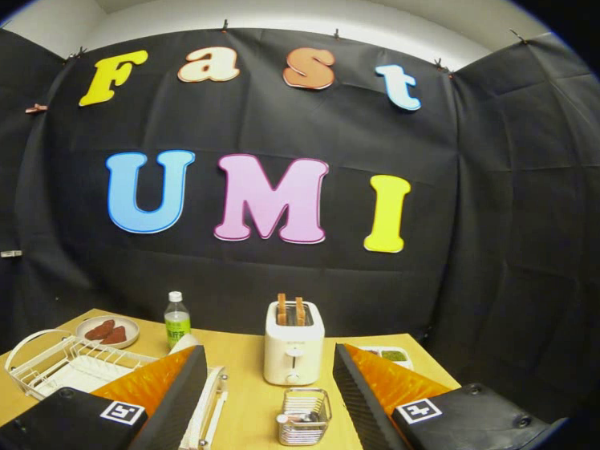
[request] Work out how far the white dish rack at pixel (77, 365) is from the camera's viewpoint. Measure in centimetres. Leave out the unit.
[reply] 34.2
[request] Estimate how far the toaster at pixel (293, 342) lies from the white dish rack at pixel (77, 365) in the physical scene. Measure in centimetres. Leave out the unit.
[reply] 51.5
[request] Is the green bottle at pixel (176, 318) nearer to the point the photo was taken from than point (419, 225)? Yes or no?
[reply] Yes.
[request] Give me the depth of point (429, 117). Measure in centimetres. Leave out the unit.
[reply] 92.2
[request] how far away is the toaster at pixel (293, 342) from the camera in this shot
Measure in centimetres. Leave out the unit.
[reply] 46.2
[request] please estimate depth for point (314, 216)
Measure in centimetres. Leave out the unit.
[reply] 84.5
[request] Looking at this photo, what's the depth of point (197, 94) (centimetres)? Leave out the unit.
[reply] 78.1
[request] Where along the depth axis is point (460, 335), counting from the camera (centimetres)? Leave out the unit.
[reply] 81.7
